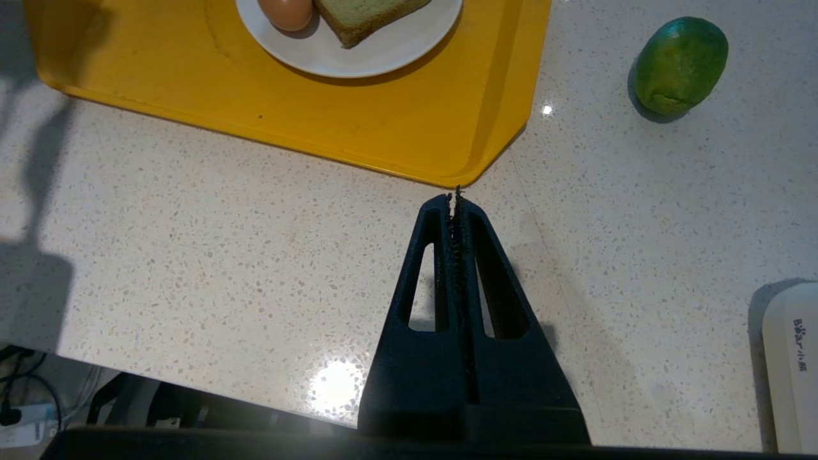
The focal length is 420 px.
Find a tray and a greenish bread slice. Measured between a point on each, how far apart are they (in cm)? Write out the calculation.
Tray: at (163, 58), depth ~ 35.5 cm
Greenish bread slice: at (350, 29), depth ~ 33.2 cm
Gap in the image plane ~ 16.4 cm
Depth gap = 35.5 - 33.2 = 2.3 cm
Straight-line distance = sqrt(gap in the image plane**2 + depth gap**2) = sqrt(16.4**2 + 2.3**2) = 16.6 cm
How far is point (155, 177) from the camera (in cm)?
33.0
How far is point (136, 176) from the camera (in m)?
0.33
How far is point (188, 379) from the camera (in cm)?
29.5
